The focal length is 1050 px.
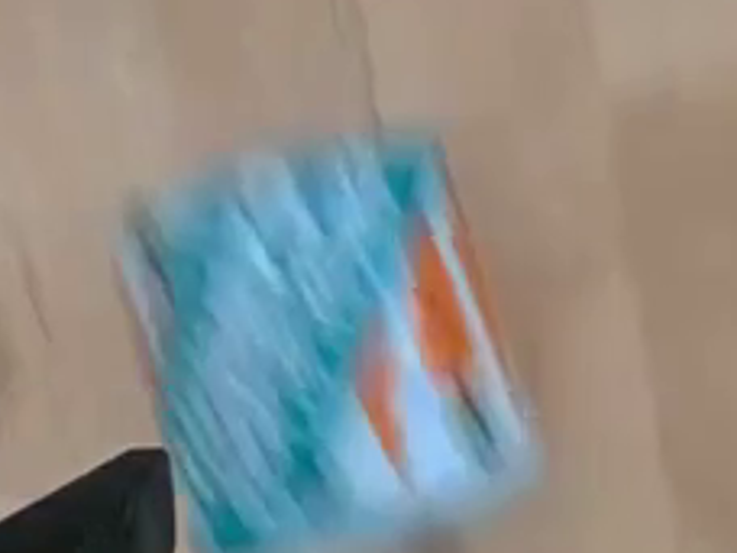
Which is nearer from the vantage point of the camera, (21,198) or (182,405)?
(182,405)

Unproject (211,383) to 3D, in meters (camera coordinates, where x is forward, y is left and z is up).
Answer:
(0.153, 0.023, -0.016)

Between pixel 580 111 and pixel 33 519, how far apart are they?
0.527ft

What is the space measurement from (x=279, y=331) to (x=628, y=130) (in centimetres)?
10.3

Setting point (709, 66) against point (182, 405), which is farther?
point (709, 66)

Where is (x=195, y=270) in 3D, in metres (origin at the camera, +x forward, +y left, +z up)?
(0.155, 0.025, 0.001)

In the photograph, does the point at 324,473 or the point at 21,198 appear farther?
the point at 21,198

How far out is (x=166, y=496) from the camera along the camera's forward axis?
10.2 centimetres

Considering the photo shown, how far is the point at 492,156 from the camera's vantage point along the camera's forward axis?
221 mm

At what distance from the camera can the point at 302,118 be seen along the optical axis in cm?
22.5

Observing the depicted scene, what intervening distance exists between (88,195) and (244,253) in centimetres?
8.6

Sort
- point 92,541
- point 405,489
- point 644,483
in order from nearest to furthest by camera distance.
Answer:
point 92,541 → point 405,489 → point 644,483

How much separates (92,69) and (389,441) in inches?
4.84

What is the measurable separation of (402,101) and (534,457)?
3.13 inches

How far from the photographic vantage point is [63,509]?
8.8 centimetres

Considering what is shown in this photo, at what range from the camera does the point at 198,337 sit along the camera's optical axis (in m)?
0.154

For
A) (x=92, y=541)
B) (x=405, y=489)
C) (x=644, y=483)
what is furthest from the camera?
(x=644, y=483)

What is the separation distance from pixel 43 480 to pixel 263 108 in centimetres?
9.1

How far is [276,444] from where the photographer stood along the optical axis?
0.491 feet

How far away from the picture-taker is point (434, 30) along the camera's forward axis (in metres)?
0.224

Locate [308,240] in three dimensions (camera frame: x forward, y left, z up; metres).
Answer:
(0.153, 0.009, 0.005)

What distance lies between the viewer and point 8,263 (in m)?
0.228

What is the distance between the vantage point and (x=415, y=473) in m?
0.149
